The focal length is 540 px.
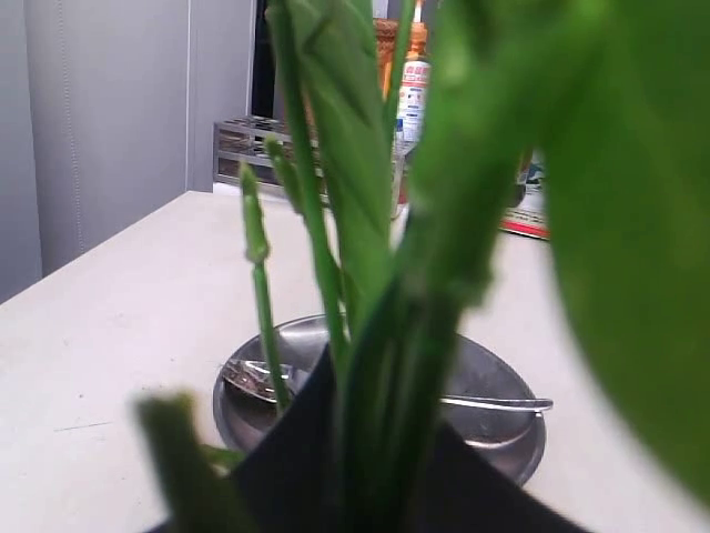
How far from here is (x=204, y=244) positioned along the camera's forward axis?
522 millimetres

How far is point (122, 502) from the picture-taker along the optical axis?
250 mm

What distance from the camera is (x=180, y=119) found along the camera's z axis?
55.78 inches

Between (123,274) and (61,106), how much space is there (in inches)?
25.38

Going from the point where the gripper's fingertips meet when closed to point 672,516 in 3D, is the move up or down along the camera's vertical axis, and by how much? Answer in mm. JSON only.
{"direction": "down", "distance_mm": 106}

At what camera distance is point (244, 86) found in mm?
1871

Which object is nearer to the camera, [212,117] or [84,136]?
[84,136]

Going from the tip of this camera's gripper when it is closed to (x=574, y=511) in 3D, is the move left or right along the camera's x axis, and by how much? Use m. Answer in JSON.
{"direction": "right", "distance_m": 0.107}

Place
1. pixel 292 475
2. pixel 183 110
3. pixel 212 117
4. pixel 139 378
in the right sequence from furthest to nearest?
pixel 212 117 > pixel 183 110 > pixel 139 378 > pixel 292 475

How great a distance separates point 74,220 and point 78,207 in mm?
28

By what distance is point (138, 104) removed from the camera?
3.948 feet

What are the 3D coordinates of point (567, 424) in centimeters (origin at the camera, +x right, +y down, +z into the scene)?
(13.0, 11.1, 33.3)

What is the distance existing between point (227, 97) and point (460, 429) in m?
1.611

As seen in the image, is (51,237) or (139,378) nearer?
(139,378)

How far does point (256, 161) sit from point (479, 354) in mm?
466

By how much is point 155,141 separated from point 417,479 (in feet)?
4.435

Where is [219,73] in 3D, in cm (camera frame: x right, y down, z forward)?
(-39.9, -49.9, 163.8)

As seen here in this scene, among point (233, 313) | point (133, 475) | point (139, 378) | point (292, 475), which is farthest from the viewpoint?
point (233, 313)

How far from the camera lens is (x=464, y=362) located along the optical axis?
1.184 feet

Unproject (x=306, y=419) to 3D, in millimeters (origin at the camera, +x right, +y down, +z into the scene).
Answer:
(-7, 28, 86)

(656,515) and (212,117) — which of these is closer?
(656,515)

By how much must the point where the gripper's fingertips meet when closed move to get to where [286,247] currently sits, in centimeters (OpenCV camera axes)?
(-6.7, -2.6, 42.0)

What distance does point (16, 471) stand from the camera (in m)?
0.259

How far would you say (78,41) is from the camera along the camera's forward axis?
3.174 feet

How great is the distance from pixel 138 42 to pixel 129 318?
954mm

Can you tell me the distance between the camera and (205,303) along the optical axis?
16.48 inches

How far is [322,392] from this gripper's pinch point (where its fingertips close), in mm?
27
